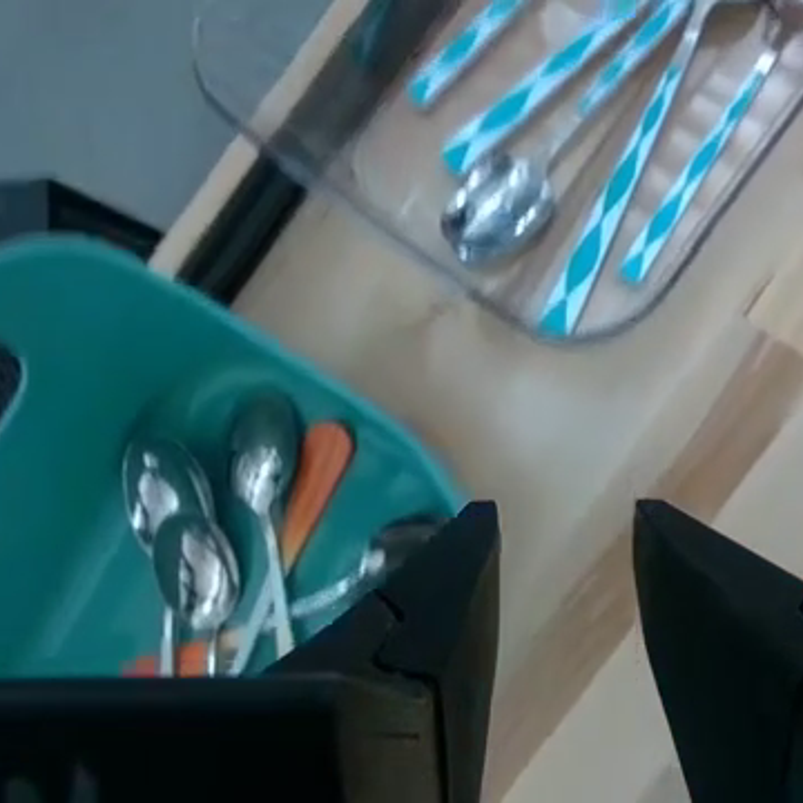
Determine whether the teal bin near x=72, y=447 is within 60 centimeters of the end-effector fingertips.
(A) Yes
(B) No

(A)

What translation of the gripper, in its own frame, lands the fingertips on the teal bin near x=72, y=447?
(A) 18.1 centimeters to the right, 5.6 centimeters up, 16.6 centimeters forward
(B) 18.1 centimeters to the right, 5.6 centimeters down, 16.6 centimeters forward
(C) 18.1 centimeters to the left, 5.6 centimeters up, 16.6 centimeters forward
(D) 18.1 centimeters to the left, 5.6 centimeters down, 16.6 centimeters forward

(D)

